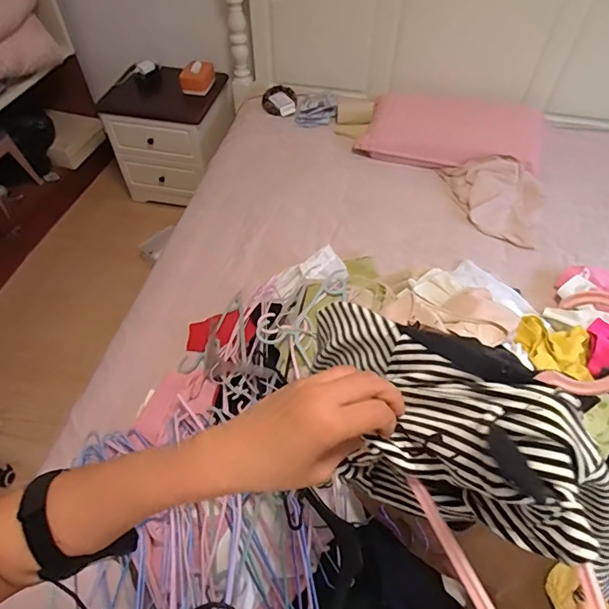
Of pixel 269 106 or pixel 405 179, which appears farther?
pixel 269 106

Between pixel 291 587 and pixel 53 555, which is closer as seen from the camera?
pixel 53 555

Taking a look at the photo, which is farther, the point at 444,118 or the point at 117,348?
the point at 444,118

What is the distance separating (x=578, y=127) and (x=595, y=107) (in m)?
0.091

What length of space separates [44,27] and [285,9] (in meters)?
0.912

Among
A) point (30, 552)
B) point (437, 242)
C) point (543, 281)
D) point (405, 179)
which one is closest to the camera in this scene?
point (30, 552)

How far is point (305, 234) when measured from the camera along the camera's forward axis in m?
1.420

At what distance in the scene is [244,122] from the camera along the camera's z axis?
1.792 meters

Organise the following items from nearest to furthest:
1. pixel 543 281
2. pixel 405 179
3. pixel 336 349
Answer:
pixel 336 349 → pixel 543 281 → pixel 405 179

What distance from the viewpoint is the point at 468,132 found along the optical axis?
5.415ft

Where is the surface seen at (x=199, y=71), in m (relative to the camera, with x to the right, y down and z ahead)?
(-0.429, -0.948, 1.844)

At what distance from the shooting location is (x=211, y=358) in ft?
3.733

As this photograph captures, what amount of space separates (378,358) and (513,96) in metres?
1.796

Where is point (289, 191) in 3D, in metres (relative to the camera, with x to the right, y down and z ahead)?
(-0.051, -0.392, 1.566)

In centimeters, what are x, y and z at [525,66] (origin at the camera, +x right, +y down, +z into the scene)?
(83.8, -90.1, 171.2)

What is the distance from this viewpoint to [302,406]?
0.326 m

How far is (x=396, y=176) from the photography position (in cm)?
164.3

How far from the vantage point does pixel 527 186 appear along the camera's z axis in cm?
154.1

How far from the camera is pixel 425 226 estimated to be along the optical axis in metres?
1.473

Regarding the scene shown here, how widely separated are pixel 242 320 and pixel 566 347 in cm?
78.2

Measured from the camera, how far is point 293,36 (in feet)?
5.854

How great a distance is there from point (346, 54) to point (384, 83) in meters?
0.194

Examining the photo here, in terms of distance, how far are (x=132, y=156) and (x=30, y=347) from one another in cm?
87.1
